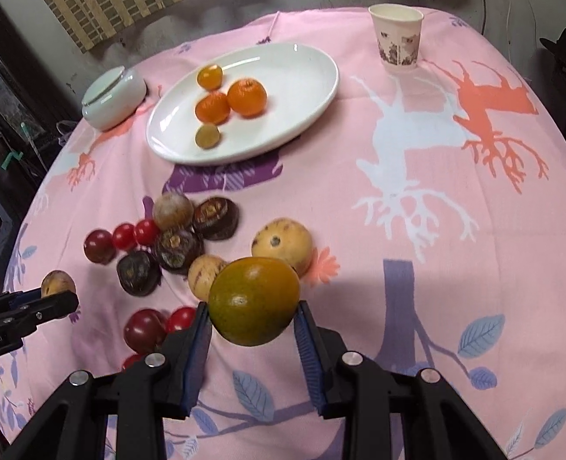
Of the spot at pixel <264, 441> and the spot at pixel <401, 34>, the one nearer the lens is the spot at pixel <264, 441>.
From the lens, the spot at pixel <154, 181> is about 0.300 m away.
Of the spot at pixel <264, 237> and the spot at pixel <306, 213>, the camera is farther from the spot at pixel <306, 213>.
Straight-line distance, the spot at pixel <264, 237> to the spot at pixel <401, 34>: 0.298 m.
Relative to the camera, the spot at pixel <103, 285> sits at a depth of 0.247 m.
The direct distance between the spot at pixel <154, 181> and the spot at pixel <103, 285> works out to 0.141 m.
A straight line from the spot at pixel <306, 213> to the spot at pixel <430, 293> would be 0.122 m long.
